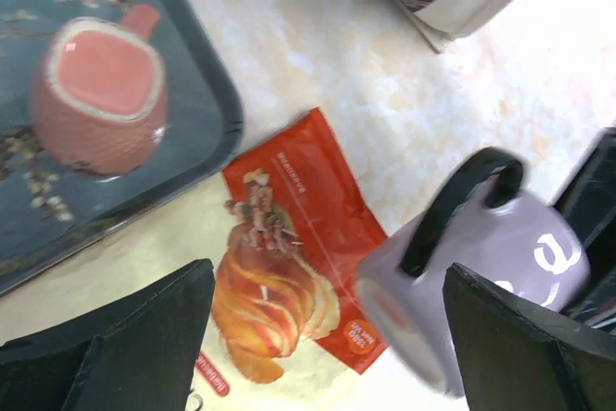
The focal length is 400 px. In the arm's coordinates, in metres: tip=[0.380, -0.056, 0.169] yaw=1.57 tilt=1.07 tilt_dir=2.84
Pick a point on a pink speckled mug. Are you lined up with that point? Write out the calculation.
Pink speckled mug: at (99, 83)
Going straight down, the gripper lands at: (230, 271)
Error right in the image ~ -0.080 m
Error up in the image ~ 0.080 m
Image right, in the arm's axes = (cos(yaw), sin(yaw)) = (cos(1.57), sin(1.57)) = (0.001, 1.000)
Image up, in the arm's axes = (-sin(yaw), cos(yaw)) = (-1.000, 0.001)
Move = error right * image right + error up * image up = -0.080 * (0.001, 1.000) + 0.080 * (-1.000, 0.001) = (-0.080, -0.080) m
Goal = tip + move = (0.380, -0.056) + (-0.080, -0.080) = (0.300, -0.136) m
Distance to move = sqrt((-0.080)**2 + (-0.080)**2) = 0.113 m
Lined up (within 0.02 m)? 0.113 >= 0.02, so no
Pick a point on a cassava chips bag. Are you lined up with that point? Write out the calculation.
Cassava chips bag: at (292, 344)
Going straight down, the gripper lands at: (230, 271)
Error right in the image ~ 0.047 m
Error up in the image ~ -0.050 m
Image right, in the arm's axes = (cos(yaw), sin(yaw)) = (cos(1.57), sin(1.57)) = (0.001, 1.000)
Image up, in the arm's axes = (-sin(yaw), cos(yaw)) = (-1.000, 0.001)
Move = error right * image right + error up * image up = 0.047 * (0.001, 1.000) + (-0.050) * (-1.000, 0.001) = (0.050, 0.047) m
Goal = tip + move = (0.380, -0.056) + (0.050, 0.047) = (0.430, -0.009) m
Distance to move = sqrt(0.050**2 + 0.047**2) = 0.069 m
Lined up (within 0.02 m)? 0.069 >= 0.02, so no
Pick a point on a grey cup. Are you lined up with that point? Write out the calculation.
Grey cup: at (488, 228)
Going straight down, the gripper lands at: (230, 271)
Error right in the image ~ 0.083 m
Error up in the image ~ 0.021 m
Image right, in the arm's axes = (cos(yaw), sin(yaw)) = (cos(1.57), sin(1.57)) = (0.001, 1.000)
Image up, in the arm's axes = (-sin(yaw), cos(yaw)) = (-1.000, 0.001)
Move = error right * image right + error up * image up = 0.083 * (0.001, 1.000) + 0.021 * (-1.000, 0.001) = (-0.021, 0.083) m
Goal = tip + move = (0.380, -0.056) + (-0.021, 0.083) = (0.359, 0.027) m
Distance to move = sqrt((-0.021)**2 + 0.083**2) = 0.086 m
Lined up (within 0.02 m)? 0.086 >= 0.02, so no
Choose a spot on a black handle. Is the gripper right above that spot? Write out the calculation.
Black handle: at (490, 162)
Going straight down, the gripper lands at: (230, 271)
Error right in the image ~ 0.069 m
Error up in the image ~ 0.047 m
Image right, in the arm's axes = (cos(yaw), sin(yaw)) = (cos(1.57), sin(1.57)) = (0.001, 1.000)
Image up, in the arm's axes = (-sin(yaw), cos(yaw)) = (-1.000, 0.001)
Move = error right * image right + error up * image up = 0.069 * (0.001, 1.000) + 0.047 * (-1.000, 0.001) = (-0.047, 0.069) m
Goal = tip + move = (0.380, -0.056) + (-0.047, 0.069) = (0.333, 0.013) m
Distance to move = sqrt((-0.047)**2 + 0.069**2) = 0.083 m
Lined up (within 0.02 m)? 0.083 >= 0.02, so no
